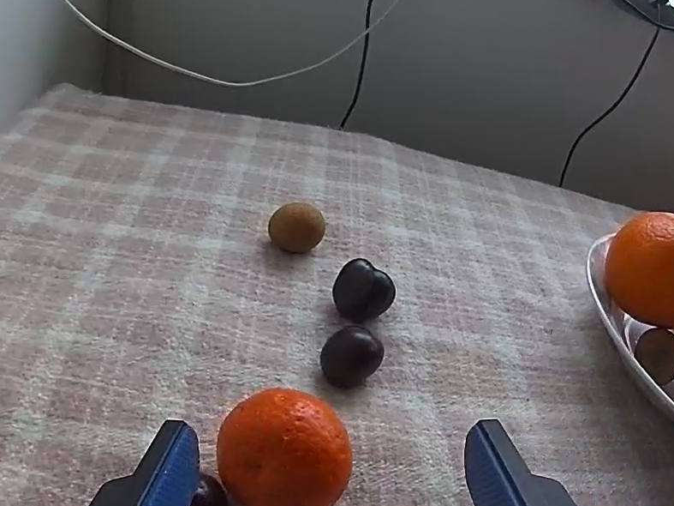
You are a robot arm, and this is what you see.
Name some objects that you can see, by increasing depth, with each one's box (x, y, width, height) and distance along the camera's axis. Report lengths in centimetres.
- dark purple cherry: [332, 258, 64, 64]; 22.6 cm
- small brown round fruit: [268, 202, 58, 52]; 25.2 cm

